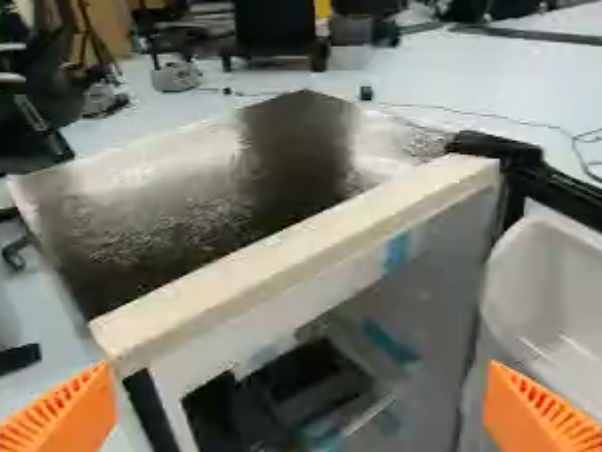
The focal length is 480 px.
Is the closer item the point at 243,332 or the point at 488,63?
the point at 243,332

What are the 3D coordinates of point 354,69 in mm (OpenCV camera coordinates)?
(449, -1308, 4161)

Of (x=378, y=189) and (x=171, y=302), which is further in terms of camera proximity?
(x=378, y=189)

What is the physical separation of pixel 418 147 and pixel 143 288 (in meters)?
0.349

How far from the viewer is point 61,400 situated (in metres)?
0.147

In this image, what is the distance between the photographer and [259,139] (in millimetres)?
628

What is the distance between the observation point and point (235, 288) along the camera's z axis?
0.363 meters

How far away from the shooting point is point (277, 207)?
469mm

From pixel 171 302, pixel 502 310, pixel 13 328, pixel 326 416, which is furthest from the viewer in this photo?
pixel 13 328

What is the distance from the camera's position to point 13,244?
1.911 meters

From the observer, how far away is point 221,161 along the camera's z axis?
1.899ft

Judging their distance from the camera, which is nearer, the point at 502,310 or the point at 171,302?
the point at 171,302

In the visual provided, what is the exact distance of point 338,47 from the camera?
14.702 feet

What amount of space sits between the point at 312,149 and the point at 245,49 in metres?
3.982

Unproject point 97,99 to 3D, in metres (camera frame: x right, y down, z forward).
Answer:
(-1.421, -0.875, 3.432)

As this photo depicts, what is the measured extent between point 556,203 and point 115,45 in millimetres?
4894

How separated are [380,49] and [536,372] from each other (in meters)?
4.554

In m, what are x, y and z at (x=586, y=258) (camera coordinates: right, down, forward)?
(0.274, 0.031, 0.456)

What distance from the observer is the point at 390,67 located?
403.7cm

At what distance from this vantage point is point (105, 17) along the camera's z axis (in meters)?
4.471

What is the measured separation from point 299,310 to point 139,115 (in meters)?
3.263

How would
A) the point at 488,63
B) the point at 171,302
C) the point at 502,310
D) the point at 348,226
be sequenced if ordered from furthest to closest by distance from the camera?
1. the point at 488,63
2. the point at 502,310
3. the point at 348,226
4. the point at 171,302

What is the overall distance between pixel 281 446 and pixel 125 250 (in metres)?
0.401
